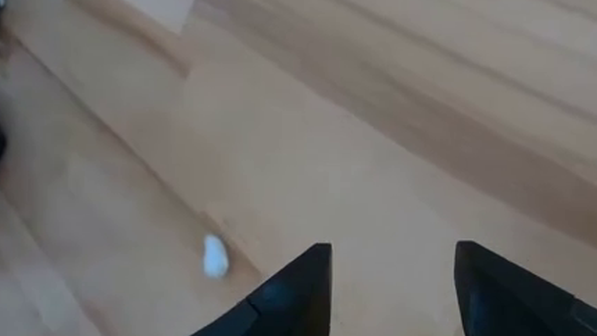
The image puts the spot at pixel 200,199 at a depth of 31.1 cm.
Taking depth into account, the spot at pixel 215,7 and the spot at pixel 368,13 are 12.3 cm apart.
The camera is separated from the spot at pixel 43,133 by 44.6 cm.
